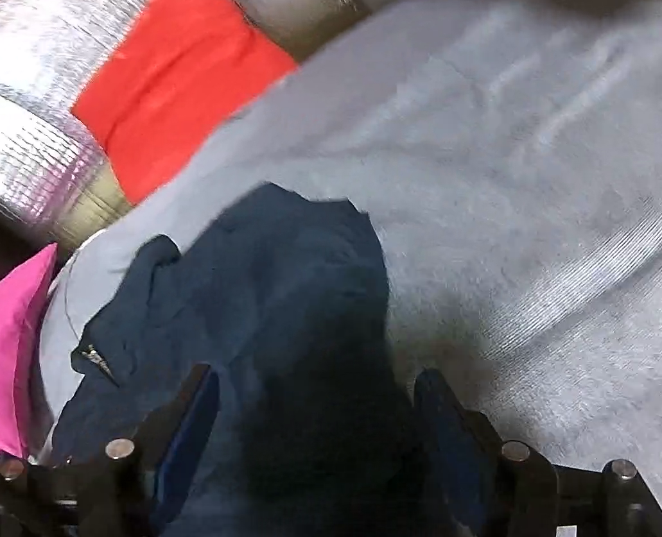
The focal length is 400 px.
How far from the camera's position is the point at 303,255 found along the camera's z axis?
0.22 meters

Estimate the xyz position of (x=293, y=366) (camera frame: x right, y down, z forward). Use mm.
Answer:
(-18, 49, 192)

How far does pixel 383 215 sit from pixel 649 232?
0.16 m

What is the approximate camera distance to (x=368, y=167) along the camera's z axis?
279 mm

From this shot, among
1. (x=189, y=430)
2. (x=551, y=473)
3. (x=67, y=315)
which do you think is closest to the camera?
(x=551, y=473)

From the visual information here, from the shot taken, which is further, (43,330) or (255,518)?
(43,330)

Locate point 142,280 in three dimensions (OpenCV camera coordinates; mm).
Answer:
(-177, 11, 342)

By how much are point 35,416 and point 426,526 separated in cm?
64.5

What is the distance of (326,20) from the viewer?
0.70 m

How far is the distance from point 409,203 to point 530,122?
0.09 metres

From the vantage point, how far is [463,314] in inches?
7.09

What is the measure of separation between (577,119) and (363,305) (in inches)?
6.60

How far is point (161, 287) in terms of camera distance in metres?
0.33

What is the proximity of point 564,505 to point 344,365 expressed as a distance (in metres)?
0.12

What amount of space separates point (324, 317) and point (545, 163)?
0.481 feet

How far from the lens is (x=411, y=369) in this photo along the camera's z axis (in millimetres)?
182

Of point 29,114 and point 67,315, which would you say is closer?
point 67,315

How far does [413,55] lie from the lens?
13.08 inches

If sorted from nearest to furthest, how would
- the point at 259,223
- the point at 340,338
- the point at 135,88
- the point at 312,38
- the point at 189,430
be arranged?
the point at 189,430 < the point at 340,338 < the point at 259,223 < the point at 135,88 < the point at 312,38

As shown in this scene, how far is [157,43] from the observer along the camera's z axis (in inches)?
23.07

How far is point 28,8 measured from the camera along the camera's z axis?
19.47 inches

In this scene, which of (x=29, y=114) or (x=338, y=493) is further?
(x=29, y=114)

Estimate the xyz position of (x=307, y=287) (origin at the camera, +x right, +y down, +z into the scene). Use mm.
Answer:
(-12, 10, 208)
